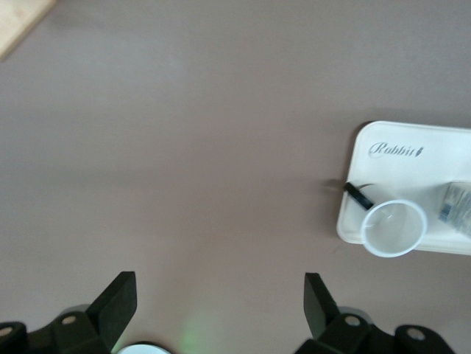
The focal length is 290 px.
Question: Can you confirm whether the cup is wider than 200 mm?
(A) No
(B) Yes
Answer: A

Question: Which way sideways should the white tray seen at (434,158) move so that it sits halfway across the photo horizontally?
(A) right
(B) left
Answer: B

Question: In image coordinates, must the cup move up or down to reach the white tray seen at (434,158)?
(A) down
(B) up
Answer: B

